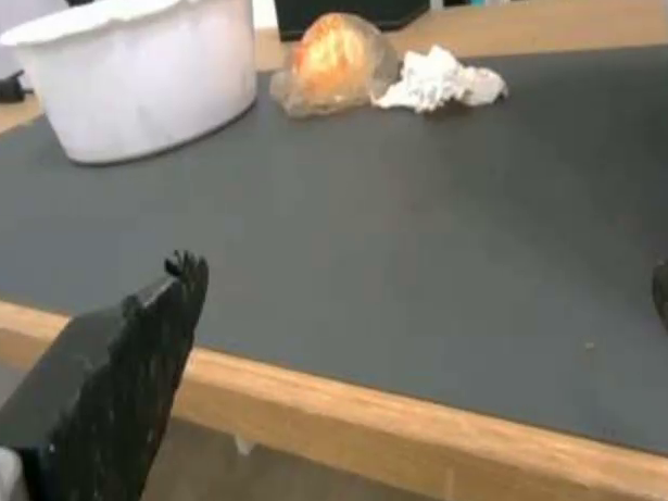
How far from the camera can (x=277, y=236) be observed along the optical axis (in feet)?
1.05

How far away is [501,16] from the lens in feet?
2.18

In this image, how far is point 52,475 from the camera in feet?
0.24

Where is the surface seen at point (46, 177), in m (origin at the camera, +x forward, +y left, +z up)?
(0.516, 0.265, 0.050)

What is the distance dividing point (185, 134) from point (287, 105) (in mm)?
92

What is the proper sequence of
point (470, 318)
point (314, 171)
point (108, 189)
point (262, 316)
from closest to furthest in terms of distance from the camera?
1. point (470, 318)
2. point (262, 316)
3. point (314, 171)
4. point (108, 189)

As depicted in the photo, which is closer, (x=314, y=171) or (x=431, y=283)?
(x=431, y=283)

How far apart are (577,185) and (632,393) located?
0.14 m

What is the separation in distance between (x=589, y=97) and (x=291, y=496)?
994 millimetres

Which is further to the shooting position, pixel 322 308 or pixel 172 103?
pixel 172 103

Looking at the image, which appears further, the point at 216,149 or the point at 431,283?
the point at 216,149

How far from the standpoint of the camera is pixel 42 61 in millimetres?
462

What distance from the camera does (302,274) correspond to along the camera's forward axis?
281 mm

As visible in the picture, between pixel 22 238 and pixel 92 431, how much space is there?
0.38 metres

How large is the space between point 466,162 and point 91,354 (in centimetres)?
28.7

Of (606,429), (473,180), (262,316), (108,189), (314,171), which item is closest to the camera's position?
(606,429)

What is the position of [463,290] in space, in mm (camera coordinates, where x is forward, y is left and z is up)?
(236, -60, -14)

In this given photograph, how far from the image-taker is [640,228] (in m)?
0.24

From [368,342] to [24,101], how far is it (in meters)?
0.80

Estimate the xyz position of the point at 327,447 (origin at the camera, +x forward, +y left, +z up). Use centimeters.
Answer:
(21.0, 0.2, -5.9)

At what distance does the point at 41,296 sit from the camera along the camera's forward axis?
332mm

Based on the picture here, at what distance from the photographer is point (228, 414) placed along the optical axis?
0.789 feet

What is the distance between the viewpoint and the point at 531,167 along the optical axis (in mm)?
314
